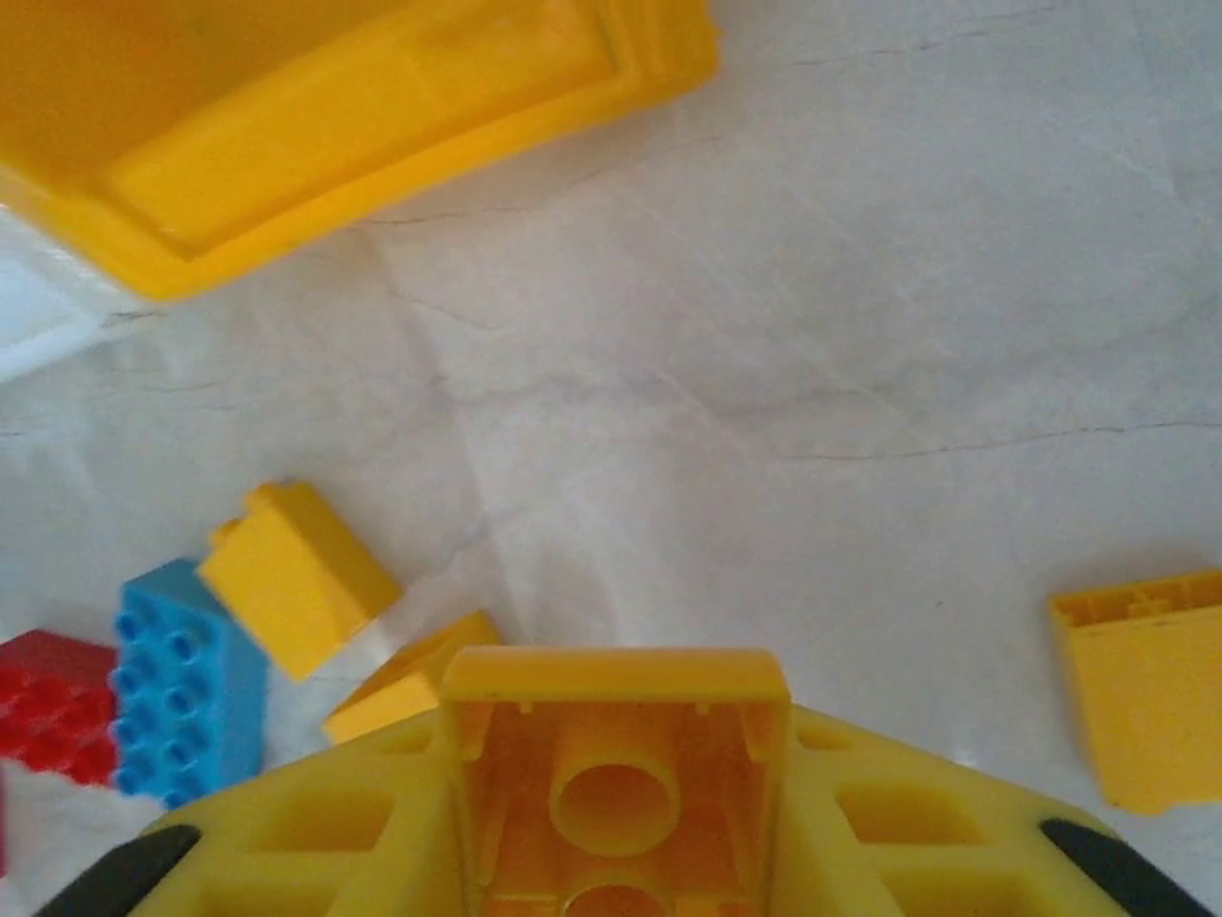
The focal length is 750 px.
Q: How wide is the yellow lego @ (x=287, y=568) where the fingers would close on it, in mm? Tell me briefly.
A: 35 mm wide.
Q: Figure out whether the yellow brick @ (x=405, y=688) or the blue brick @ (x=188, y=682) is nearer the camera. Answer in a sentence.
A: That's the yellow brick.
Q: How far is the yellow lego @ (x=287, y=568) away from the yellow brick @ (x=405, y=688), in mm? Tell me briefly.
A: Close to 45 mm.
